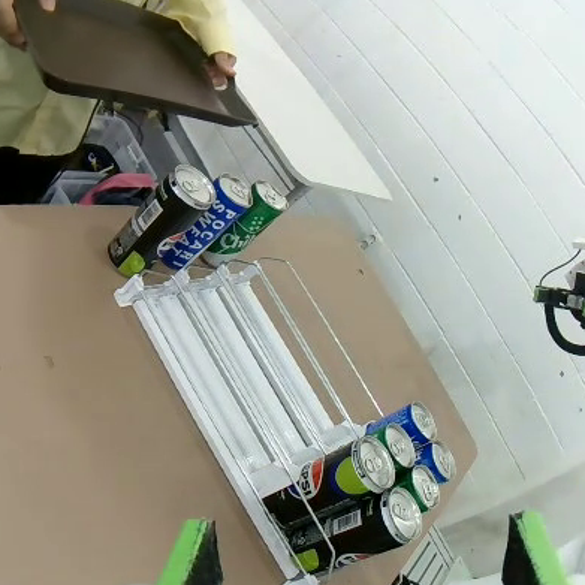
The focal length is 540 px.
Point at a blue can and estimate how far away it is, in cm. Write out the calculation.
Location: (178, 252)
Edges: (163, 263), (244, 181)
Size in the image = √((244 - 163)² + (263 - 181)²) = 115 px
Real size ≈ 13.5 cm
Depth = focal length · real size / size in the image = 540 · 13.5 / 115 = 63.4 cm
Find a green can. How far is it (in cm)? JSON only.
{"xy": [271, 202], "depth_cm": 64.8}
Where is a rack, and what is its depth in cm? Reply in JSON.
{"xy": [261, 416], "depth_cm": 63.2}
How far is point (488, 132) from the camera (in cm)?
175.3
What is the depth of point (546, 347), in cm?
179.2
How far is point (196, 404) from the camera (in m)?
0.567
